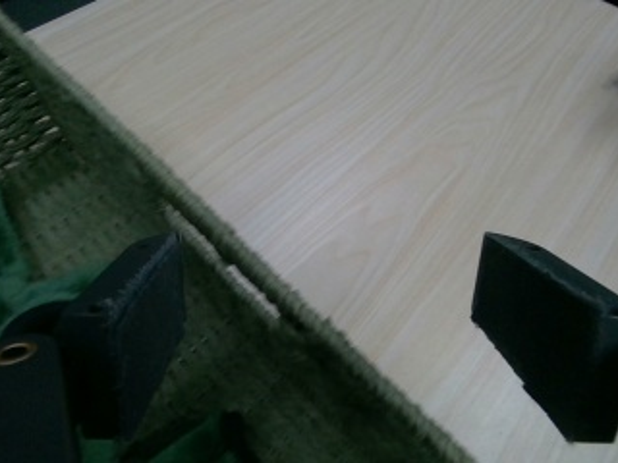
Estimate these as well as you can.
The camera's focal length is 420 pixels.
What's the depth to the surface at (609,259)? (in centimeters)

31.0 centimeters

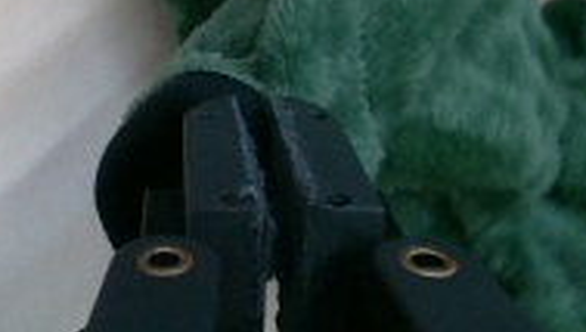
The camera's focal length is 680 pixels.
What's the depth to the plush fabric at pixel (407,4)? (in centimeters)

17.7 centimeters

